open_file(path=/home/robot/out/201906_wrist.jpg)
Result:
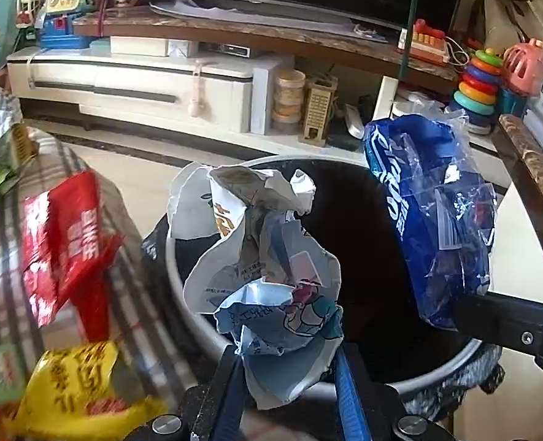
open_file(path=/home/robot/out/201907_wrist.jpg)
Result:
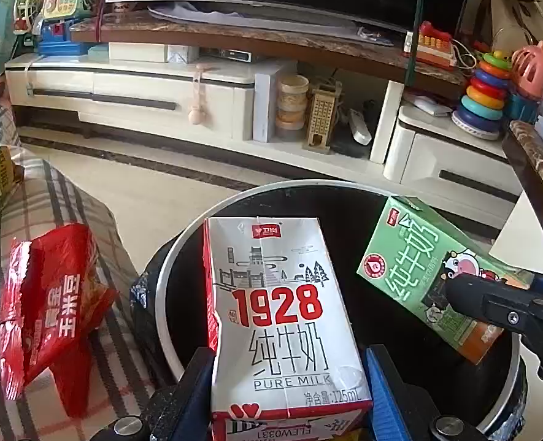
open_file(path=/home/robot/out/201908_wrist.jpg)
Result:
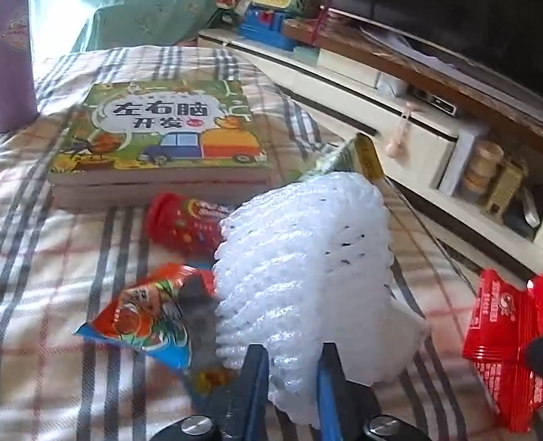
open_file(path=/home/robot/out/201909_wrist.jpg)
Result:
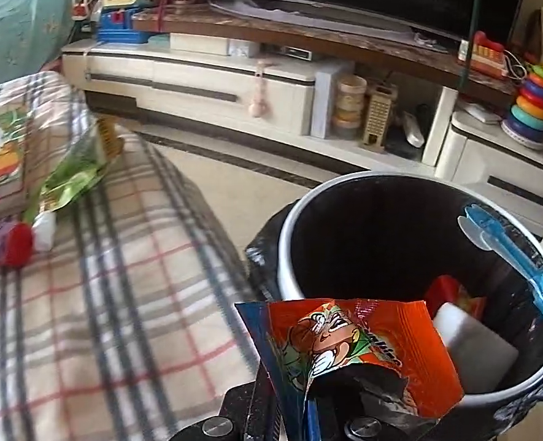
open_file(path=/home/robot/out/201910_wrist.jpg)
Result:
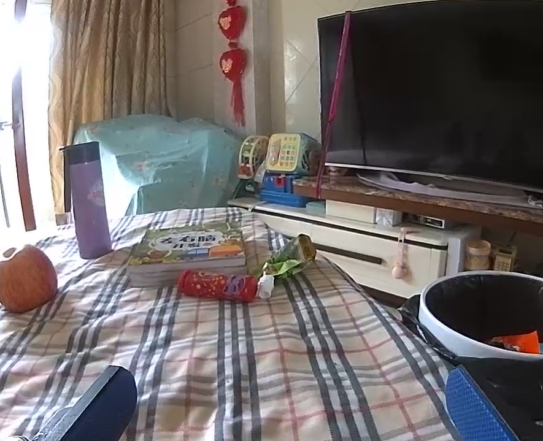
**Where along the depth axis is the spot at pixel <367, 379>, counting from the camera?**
0.269 m.

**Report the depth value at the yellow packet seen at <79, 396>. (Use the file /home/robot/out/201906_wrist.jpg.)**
0.117 m.

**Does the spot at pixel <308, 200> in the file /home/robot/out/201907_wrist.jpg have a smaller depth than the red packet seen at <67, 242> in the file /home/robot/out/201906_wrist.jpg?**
No.

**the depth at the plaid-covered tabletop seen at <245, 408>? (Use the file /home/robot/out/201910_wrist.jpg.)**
0.248 m.

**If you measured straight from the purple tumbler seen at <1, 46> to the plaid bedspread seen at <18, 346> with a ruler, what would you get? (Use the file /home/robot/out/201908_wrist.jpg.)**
0.299 m.

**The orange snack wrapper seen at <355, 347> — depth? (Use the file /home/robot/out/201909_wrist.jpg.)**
0.092 m.

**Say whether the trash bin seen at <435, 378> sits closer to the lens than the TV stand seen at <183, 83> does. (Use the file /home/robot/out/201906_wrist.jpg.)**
Yes.

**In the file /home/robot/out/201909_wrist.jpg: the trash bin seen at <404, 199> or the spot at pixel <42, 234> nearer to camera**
The spot at pixel <42, 234>.

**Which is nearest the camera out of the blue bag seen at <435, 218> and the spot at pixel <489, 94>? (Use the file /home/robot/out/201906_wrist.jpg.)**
The blue bag seen at <435, 218>.

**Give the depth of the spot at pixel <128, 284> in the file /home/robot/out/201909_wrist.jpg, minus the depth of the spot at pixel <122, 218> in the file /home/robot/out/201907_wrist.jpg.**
-0.803 m.

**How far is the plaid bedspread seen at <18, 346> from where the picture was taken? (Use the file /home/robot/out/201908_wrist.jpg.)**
0.155 m.

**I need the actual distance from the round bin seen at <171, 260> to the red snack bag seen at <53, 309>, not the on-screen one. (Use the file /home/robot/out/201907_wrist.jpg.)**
0.077 m.

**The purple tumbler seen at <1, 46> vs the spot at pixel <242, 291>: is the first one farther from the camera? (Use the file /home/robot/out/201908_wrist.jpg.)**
Yes.

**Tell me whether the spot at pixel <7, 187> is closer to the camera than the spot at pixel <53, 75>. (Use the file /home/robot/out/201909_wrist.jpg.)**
Yes.

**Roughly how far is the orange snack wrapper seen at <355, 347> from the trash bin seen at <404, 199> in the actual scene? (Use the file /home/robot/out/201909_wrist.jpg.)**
0.239 m.

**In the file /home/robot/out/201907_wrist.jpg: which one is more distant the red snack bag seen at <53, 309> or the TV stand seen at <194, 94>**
The TV stand.

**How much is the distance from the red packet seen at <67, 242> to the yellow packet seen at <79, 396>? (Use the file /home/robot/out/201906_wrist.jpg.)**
0.075 m.

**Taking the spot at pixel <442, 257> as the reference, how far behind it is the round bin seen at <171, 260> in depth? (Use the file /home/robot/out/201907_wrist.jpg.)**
0.032 m.

